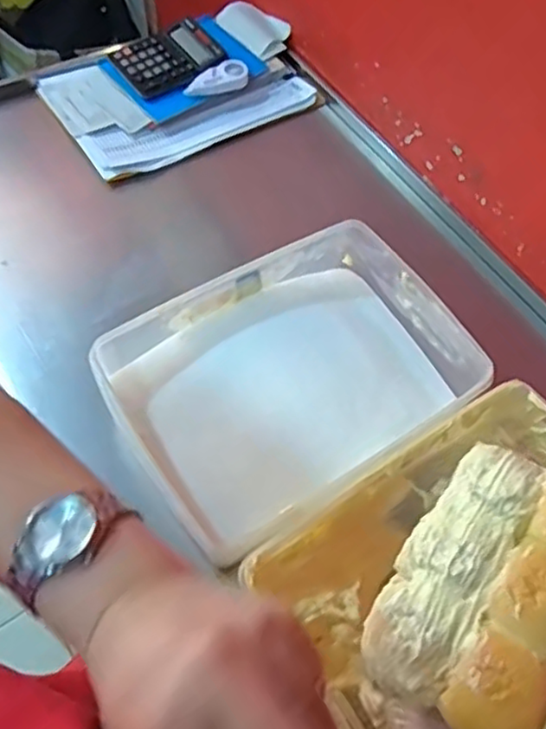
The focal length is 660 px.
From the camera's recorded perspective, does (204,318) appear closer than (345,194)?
Yes

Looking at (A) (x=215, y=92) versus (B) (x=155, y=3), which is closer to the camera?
(A) (x=215, y=92)

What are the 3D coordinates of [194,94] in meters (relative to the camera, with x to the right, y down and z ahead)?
(-0.109, -0.375, 0.909)

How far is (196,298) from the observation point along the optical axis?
0.679m

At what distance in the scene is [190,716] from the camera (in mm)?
218

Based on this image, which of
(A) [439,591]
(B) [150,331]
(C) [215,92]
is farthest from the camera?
(C) [215,92]

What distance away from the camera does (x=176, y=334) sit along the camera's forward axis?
0.702 metres

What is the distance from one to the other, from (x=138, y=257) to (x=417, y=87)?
16.19 inches

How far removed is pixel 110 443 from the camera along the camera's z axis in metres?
0.771

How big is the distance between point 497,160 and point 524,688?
0.602 m

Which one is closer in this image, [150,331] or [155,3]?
[150,331]

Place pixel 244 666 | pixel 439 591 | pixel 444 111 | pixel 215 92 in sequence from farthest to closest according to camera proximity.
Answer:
pixel 215 92
pixel 444 111
pixel 439 591
pixel 244 666

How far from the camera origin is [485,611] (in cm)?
36.6

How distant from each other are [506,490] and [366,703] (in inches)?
5.75

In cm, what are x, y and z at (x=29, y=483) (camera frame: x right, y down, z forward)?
(-11.1, 5.4, 30.9)

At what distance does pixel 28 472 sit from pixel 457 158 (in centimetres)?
67.9

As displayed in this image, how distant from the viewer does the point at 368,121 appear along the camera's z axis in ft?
3.052

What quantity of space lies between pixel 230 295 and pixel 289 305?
65 millimetres

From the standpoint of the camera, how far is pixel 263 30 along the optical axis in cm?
97.5

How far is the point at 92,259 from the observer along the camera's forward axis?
32.12 inches

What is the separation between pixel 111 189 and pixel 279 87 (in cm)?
29.9

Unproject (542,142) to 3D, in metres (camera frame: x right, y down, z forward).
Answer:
(0.297, -0.244, 0.700)

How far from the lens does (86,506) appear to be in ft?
0.969
